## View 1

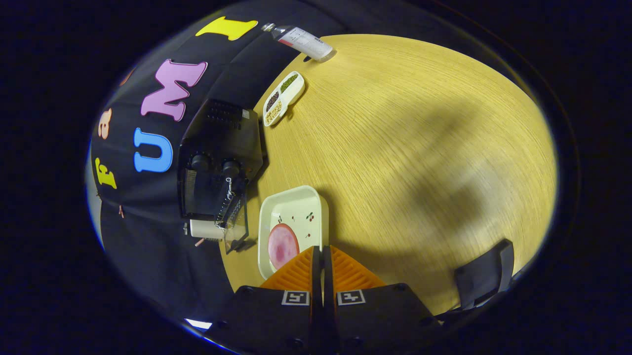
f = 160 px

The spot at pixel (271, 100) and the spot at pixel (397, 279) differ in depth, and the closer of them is the spot at pixel (397, 279).
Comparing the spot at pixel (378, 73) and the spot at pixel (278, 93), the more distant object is the spot at pixel (278, 93).
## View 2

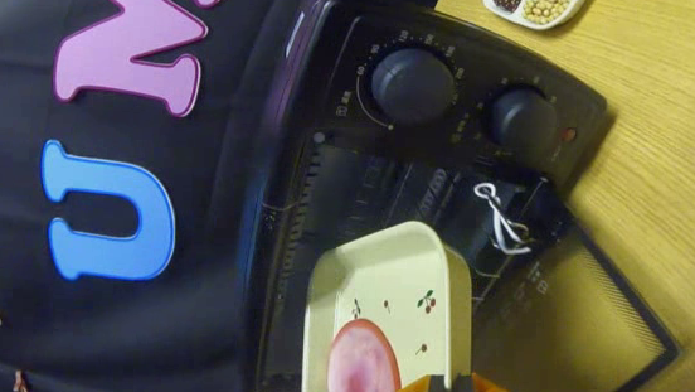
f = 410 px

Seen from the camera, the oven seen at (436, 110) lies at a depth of 17.5 centimeters.
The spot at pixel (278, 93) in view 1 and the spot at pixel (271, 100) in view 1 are 3.3 centimeters apart.
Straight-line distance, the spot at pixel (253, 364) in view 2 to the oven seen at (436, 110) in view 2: 24.6 centimeters.
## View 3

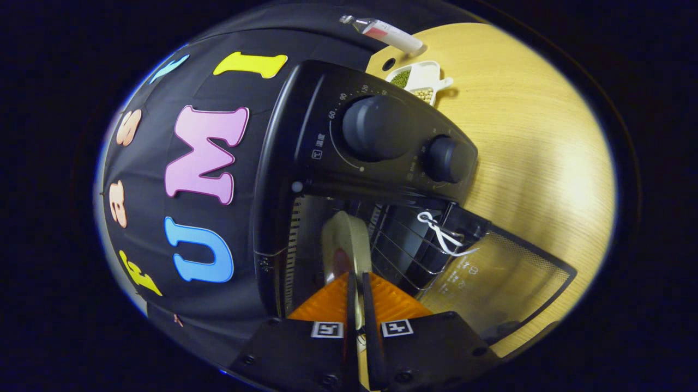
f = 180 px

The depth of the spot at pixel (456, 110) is 18.3 centimeters.
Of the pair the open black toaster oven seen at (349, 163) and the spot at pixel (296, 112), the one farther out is the open black toaster oven seen at (349, 163).
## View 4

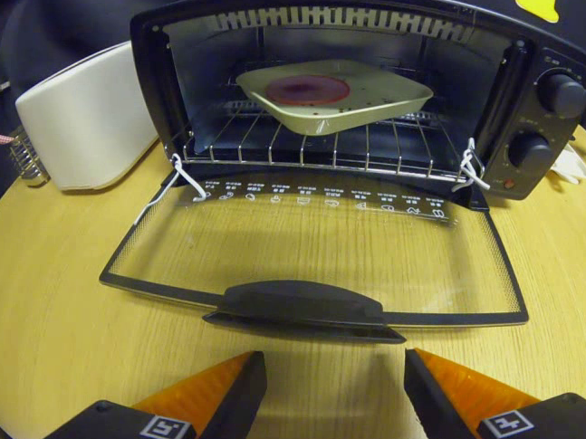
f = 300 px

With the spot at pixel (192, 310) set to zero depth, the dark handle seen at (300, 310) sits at -3.9 centimeters.
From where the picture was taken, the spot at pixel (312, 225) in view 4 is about 23.1 centimeters away.
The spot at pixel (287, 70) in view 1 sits 40.7 centimeters from the camera.
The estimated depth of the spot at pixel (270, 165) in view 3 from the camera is 7.2 centimeters.
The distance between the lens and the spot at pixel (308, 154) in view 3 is 7.7 centimeters.
